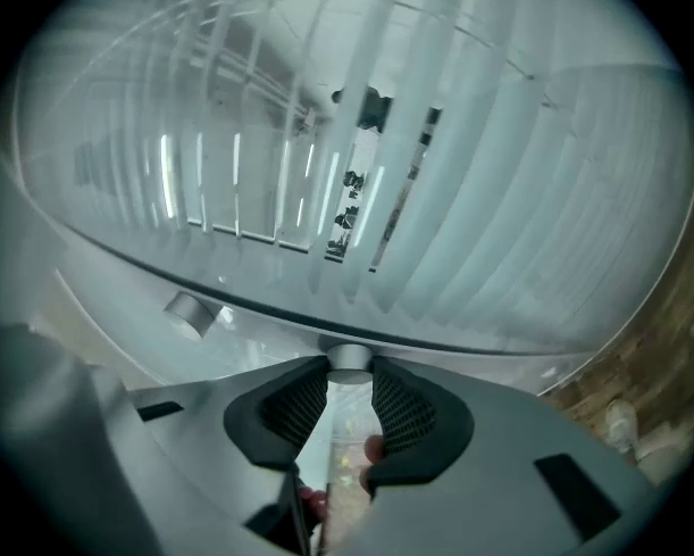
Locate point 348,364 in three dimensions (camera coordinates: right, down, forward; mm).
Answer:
(1, 54, 102)

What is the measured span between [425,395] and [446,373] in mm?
23

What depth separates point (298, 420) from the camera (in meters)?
0.07

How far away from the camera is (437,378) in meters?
0.07

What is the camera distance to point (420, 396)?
6.1 centimetres

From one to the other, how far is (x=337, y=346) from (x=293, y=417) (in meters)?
0.05

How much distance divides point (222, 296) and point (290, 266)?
0.167ft

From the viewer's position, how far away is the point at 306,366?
9.3cm

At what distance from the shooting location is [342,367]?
0.10m

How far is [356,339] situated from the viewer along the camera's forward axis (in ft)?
0.35

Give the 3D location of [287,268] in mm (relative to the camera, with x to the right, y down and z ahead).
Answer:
(-38, -6, 106)

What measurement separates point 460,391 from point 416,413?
0.84 inches

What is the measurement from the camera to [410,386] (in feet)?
0.22

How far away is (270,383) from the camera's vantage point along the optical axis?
0.226 ft

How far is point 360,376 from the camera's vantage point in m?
0.11

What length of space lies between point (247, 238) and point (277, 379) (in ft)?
0.28

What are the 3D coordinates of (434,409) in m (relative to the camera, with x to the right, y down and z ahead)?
(0.032, 0.049, 0.050)

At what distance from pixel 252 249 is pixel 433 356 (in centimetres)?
15.5
